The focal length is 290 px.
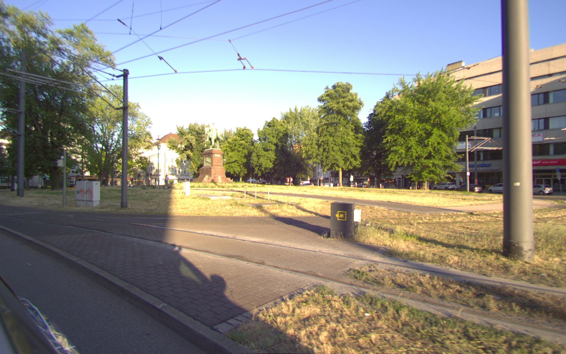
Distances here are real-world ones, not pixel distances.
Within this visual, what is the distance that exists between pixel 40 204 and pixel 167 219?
12382mm

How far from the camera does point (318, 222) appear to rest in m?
10.8

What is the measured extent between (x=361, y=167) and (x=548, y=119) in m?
29.9

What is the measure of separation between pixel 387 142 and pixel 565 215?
31.5m

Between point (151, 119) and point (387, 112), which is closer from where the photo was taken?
point (387, 112)

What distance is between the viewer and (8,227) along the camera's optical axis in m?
9.15

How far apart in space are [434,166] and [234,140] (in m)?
46.1

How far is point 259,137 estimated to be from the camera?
65402 millimetres

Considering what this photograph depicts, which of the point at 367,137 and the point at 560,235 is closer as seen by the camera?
the point at 560,235

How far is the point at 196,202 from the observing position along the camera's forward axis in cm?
1819

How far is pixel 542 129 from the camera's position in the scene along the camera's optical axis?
46053 mm

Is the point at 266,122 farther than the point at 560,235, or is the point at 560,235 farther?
the point at 266,122

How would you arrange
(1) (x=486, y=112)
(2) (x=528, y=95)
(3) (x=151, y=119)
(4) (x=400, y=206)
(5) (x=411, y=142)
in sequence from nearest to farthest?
1. (2) (x=528, y=95)
2. (4) (x=400, y=206)
3. (5) (x=411, y=142)
4. (1) (x=486, y=112)
5. (3) (x=151, y=119)

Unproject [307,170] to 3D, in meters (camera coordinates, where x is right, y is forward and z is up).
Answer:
(7.02, 72.45, 1.28)

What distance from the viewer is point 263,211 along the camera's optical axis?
13980 mm

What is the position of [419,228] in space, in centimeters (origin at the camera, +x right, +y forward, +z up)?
(447, 936, -161)

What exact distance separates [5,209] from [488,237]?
945 inches

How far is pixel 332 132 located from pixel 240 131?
33475mm

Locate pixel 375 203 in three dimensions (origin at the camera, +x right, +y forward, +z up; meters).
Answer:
(5.62, 17.06, -1.57)

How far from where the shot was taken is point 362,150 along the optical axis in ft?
171

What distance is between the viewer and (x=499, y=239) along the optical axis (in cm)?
708

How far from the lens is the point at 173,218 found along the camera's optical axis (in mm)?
12298

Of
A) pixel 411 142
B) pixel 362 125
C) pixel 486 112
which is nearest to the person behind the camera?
pixel 411 142
